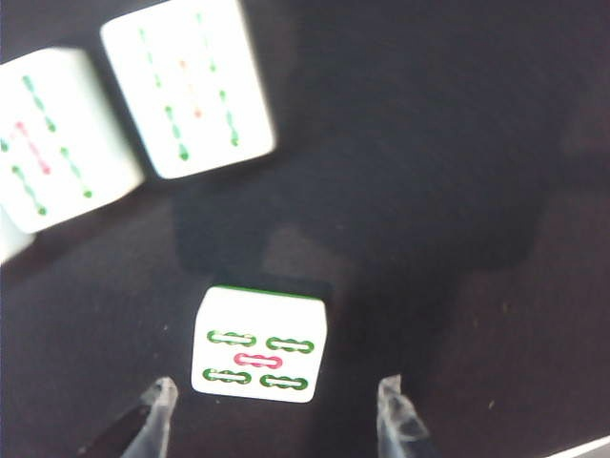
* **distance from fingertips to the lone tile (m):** 0.054
